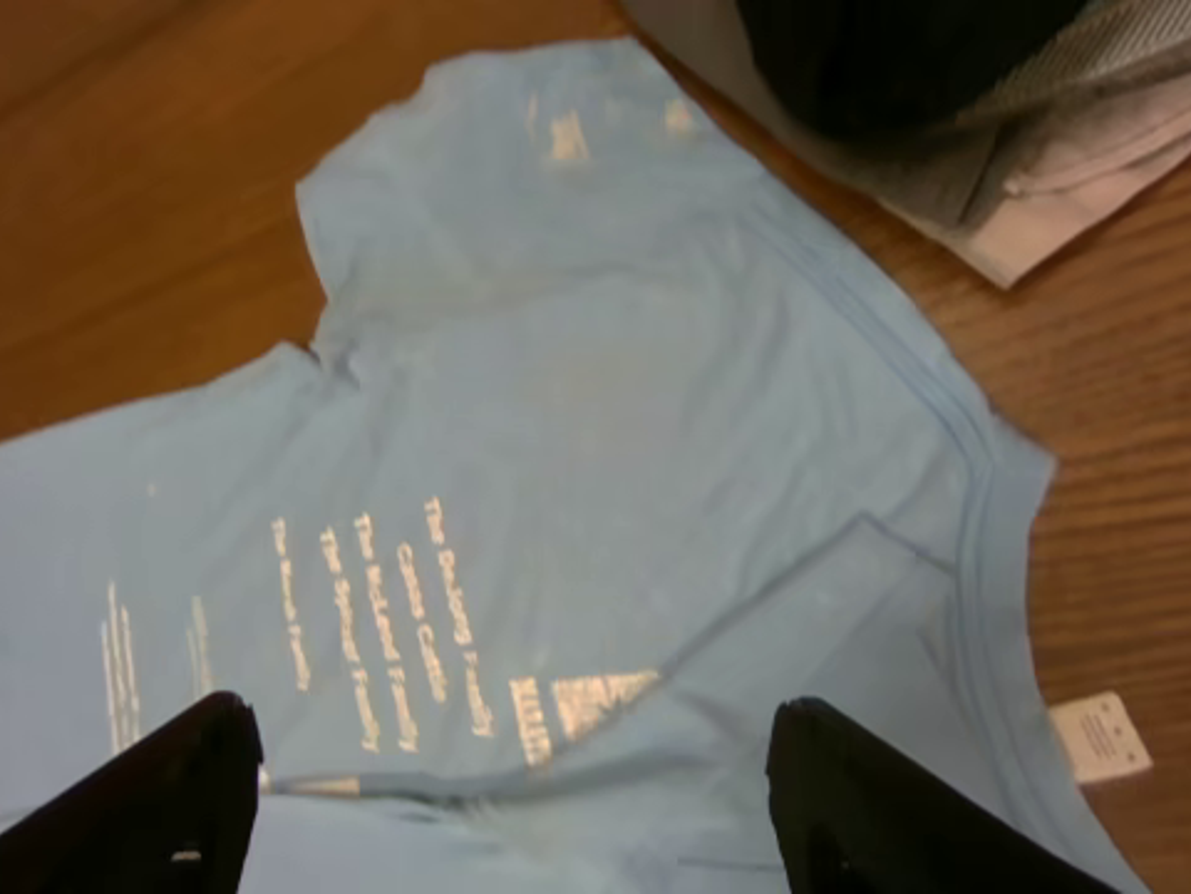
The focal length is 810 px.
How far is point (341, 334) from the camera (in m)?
0.42
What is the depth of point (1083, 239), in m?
0.30
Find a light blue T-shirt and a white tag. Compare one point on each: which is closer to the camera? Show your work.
Light blue T-shirt: pixel (621, 497), depth ~ 35.1 cm
White tag: pixel (1100, 741), depth ~ 28.1 cm
Depths: 28.1 < 35.1
Closer to the camera: white tag
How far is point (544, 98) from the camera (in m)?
0.39
